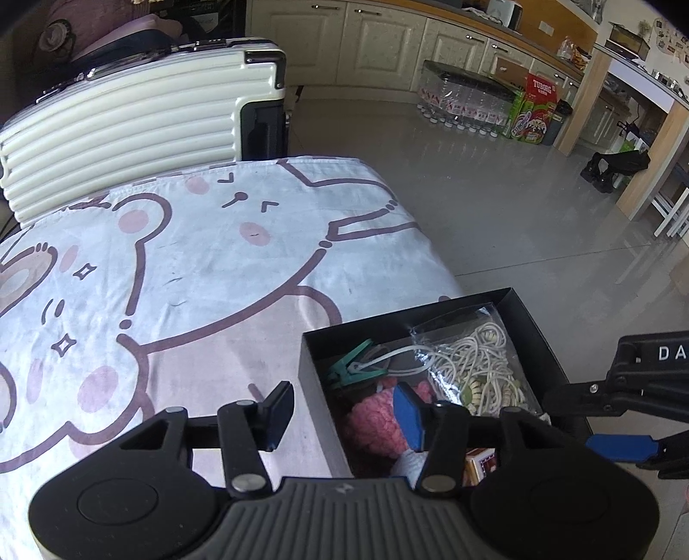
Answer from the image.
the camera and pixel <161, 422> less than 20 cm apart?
Yes.
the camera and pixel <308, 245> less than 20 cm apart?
No.
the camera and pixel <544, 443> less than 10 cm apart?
Yes.
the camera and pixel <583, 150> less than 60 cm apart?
No.
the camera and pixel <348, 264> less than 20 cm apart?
No.
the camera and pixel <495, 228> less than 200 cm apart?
Yes.
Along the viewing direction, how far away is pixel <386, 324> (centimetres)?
23.6 cm.
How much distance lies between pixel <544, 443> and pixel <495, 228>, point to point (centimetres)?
80.1 cm.
